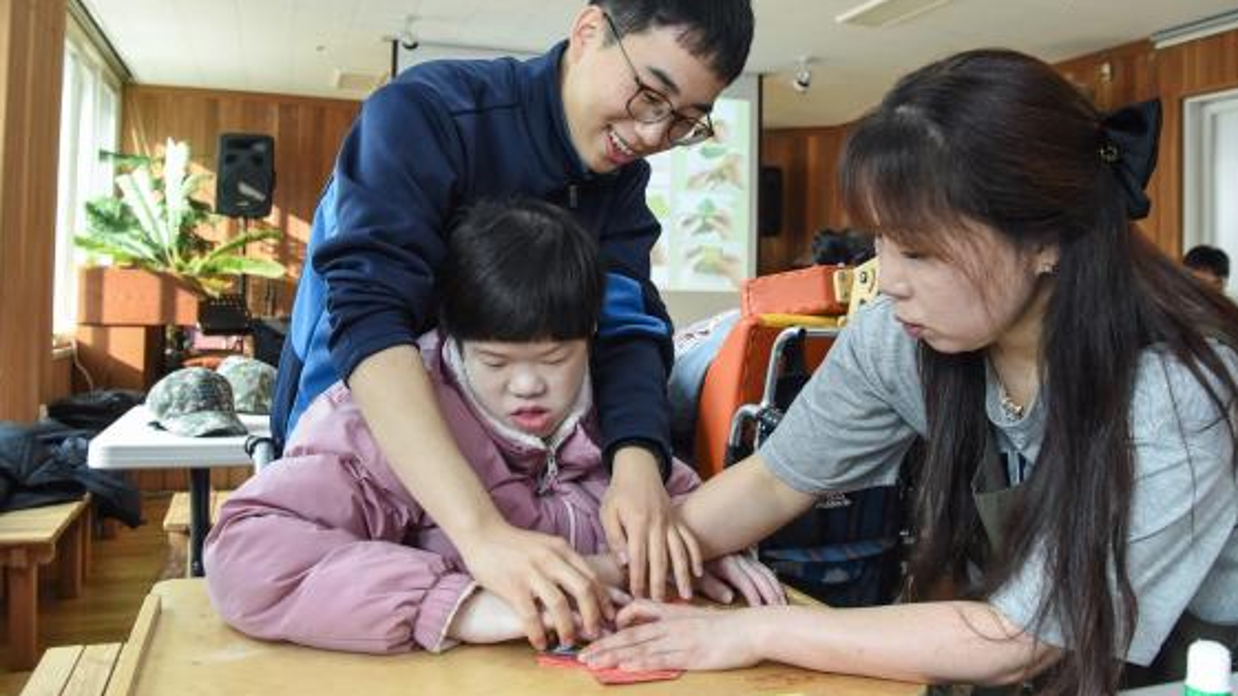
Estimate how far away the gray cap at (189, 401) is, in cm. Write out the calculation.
Edge pixels: (144, 403), (234, 403)
Physical size ≈ 20.0 cm
Apparent size = 234 − 144 = 90 px
Focal length ≈ 1100 px
Depth = focal length × physical size ÷ apparent size = 1100 × 20.0 ÷ 90 = 244.4 cm
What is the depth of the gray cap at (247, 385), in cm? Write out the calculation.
Edge pixels: (216, 370), (277, 370)
Physical size ≈ 15.6 cm
Apparent size = 277 − 216 = 61 px
Depth = focal length × physical size ÷ apparent size = 1100 × 15.6 ÷ 61 = 281.3 cm
